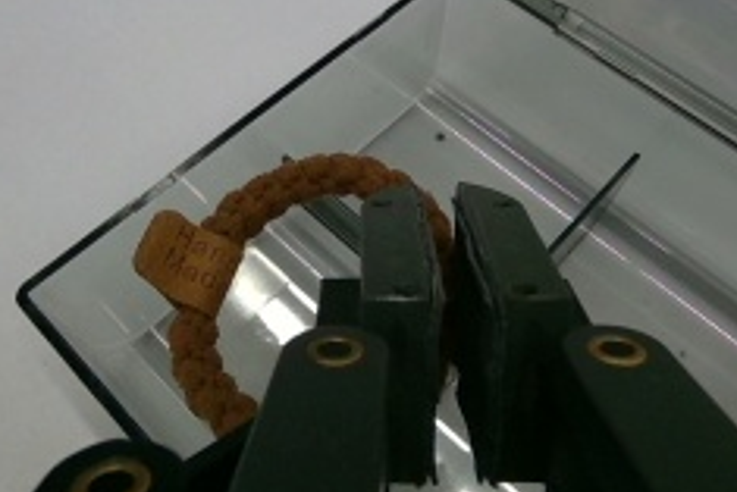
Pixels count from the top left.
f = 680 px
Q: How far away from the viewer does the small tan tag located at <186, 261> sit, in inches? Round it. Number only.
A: 4
